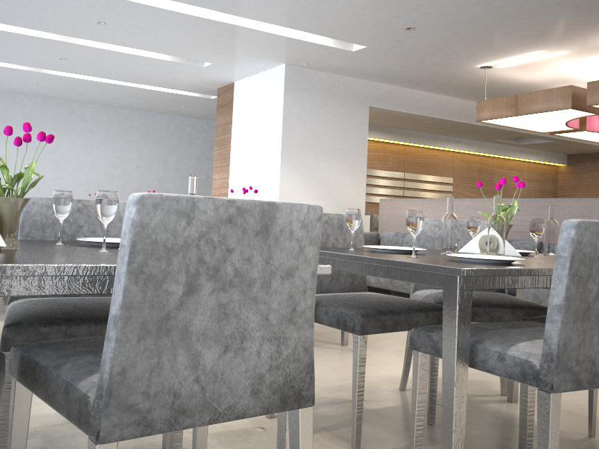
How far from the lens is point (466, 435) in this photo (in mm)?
2235

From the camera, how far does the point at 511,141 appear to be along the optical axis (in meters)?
10.4

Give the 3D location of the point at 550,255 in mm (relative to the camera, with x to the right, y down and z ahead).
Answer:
(967, 117, 2420)

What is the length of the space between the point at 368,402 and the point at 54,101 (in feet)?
29.1

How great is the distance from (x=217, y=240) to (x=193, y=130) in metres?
10.5

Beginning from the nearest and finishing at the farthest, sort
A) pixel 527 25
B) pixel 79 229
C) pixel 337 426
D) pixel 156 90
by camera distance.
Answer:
pixel 79 229 < pixel 337 426 < pixel 527 25 < pixel 156 90

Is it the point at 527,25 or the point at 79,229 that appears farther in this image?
the point at 527,25

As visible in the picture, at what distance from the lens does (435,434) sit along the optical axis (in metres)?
2.23

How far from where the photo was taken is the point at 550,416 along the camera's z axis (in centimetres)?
138

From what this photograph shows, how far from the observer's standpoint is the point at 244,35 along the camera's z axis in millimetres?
5891

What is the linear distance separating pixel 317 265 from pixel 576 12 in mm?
4721

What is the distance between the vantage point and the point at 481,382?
3.00 m

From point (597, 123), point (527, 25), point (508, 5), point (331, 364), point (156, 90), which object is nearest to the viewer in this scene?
point (331, 364)

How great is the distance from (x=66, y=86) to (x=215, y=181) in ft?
8.88

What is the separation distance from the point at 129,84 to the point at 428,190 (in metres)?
4.92

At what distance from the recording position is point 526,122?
677 centimetres

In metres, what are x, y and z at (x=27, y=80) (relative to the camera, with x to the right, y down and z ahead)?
(-3.86, -2.04, 8.45)

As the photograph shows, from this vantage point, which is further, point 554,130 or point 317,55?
point 554,130

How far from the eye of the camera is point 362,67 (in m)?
6.96

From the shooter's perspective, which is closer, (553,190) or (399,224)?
(399,224)

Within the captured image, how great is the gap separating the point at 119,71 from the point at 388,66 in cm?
339

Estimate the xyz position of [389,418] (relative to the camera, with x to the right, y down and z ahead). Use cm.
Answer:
(34, 73, 237)

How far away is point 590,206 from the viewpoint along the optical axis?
4.92 m
